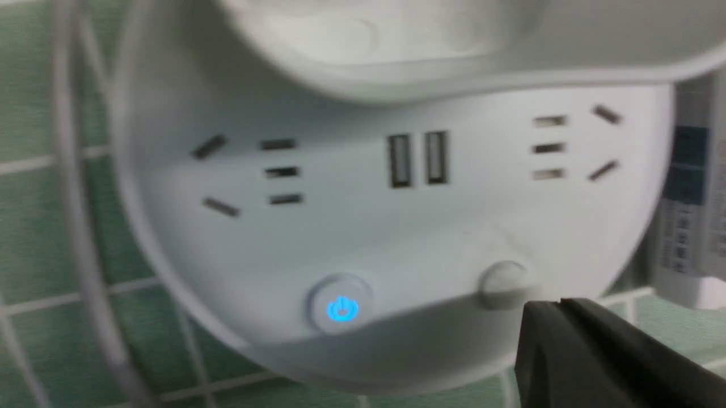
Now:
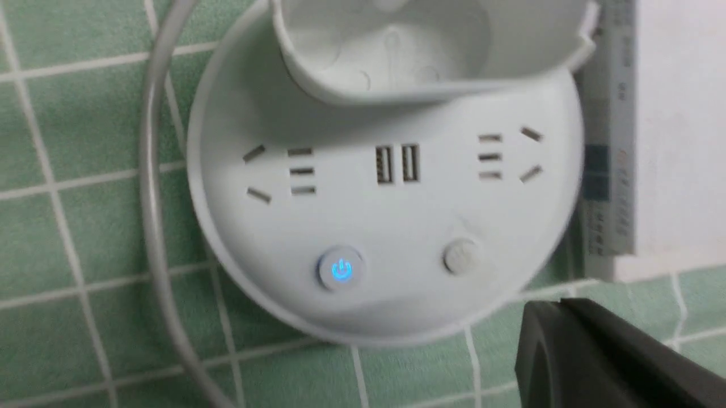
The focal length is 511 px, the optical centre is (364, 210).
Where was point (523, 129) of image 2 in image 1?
[596, 108]
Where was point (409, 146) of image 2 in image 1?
[436, 132]
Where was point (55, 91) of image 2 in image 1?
out of view
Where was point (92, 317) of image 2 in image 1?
[16, 345]
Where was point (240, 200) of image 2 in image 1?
[193, 214]
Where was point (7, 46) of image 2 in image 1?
out of view
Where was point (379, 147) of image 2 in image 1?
[391, 136]
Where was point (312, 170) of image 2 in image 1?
[296, 170]
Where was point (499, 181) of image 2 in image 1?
[559, 181]
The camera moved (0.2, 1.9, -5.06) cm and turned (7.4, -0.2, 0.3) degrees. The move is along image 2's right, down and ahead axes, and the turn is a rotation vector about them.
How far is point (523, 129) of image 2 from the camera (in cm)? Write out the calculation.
Same point in image 1: (596, 108)
Lens distortion: small
Corrected for the turn = (596, 108) rotated by (-7.4, 0.2, -0.3) degrees = (594, 174)
Shift in x = 594 - 523 = 71 px
Pixels from centre = 594 - 364 = 230 px
Depth = (focal length × move right - pixels from centre × move ahead) / shift = (511 × 0.2 - 230 × (-5.06)) / 71 = (102.2 - (-1163.8)) / 71 = 1266 / 71 = 17.8 cm
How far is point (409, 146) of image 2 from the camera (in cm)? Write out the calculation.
Same point in image 1: (436, 132)
Lens distortion: small
Corrected for the turn = (436, 132) rotated by (-7.4, 0.2, -0.3) degrees = (437, 198)
Shift in y = 198 - 146 = 52 px
Pixels from centre = 198 - 210 = -12 px
Depth = (focal length × move down - pixels from centre × move ahead) / shift = (511 × 1.9 - (-12) × (-5.06)) / 52 = (970.9 - 60.72) / 52 = 910.18 / 52 = 17.5 cm
